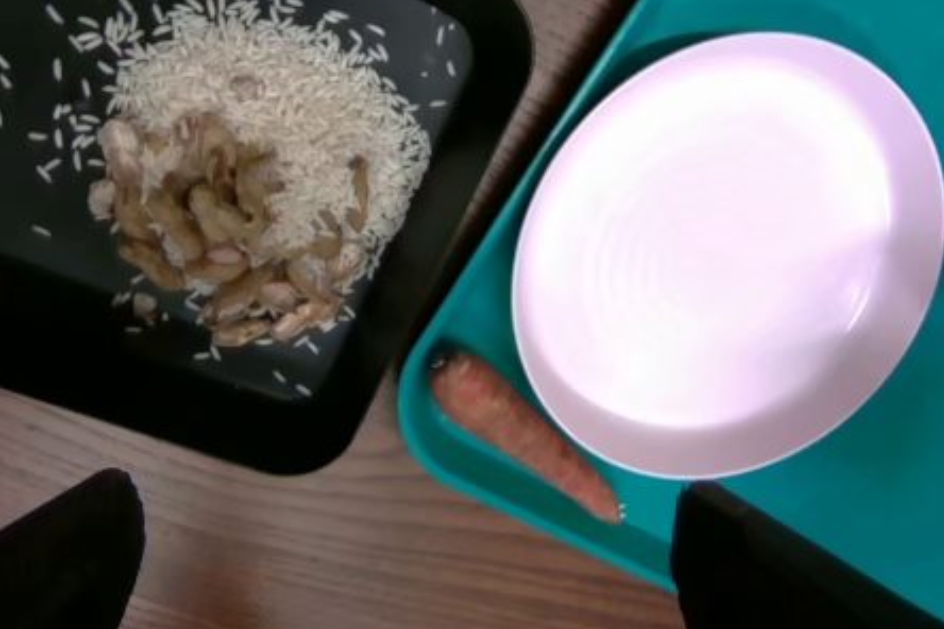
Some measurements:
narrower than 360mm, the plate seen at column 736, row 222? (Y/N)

Y

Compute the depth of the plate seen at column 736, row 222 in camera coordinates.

285mm

